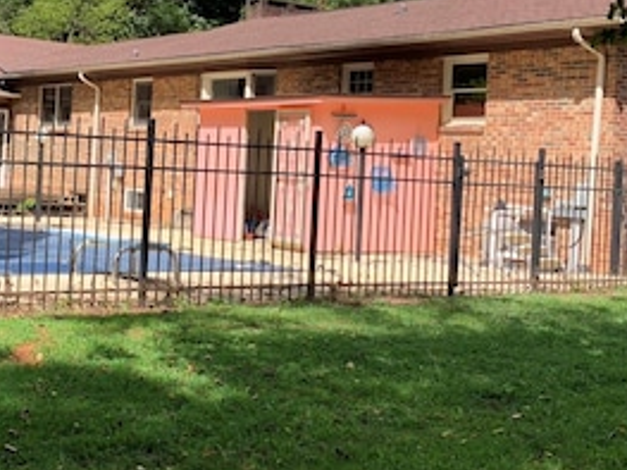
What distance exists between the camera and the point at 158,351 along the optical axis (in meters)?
7.19

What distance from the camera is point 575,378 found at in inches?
288

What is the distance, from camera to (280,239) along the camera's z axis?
16755 mm

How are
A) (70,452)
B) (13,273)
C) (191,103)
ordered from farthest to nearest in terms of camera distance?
(191,103)
(13,273)
(70,452)

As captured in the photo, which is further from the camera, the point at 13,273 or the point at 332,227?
the point at 332,227

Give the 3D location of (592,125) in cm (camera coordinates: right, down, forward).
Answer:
(385, -156, 1462)

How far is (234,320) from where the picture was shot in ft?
28.4

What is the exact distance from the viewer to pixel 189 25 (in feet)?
120

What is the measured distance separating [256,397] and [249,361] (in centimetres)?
98

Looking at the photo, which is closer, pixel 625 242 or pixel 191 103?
pixel 625 242

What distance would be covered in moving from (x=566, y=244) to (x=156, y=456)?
10.4 m

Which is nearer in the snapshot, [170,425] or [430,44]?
[170,425]

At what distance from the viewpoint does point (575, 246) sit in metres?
14.2

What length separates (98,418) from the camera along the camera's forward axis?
5.38 meters

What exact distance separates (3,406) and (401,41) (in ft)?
39.2

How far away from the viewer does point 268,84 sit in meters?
19.4

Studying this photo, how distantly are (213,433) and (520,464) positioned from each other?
5.08ft

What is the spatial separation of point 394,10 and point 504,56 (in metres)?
4.15

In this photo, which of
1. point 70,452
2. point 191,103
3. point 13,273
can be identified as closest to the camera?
point 70,452

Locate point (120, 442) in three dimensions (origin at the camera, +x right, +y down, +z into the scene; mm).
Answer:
(-987, 1055, 5036)

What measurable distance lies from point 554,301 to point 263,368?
530 cm

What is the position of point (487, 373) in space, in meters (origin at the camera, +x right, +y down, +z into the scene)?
(1.18, 0.96, 7.28)

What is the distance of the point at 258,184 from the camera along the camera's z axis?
1979 cm
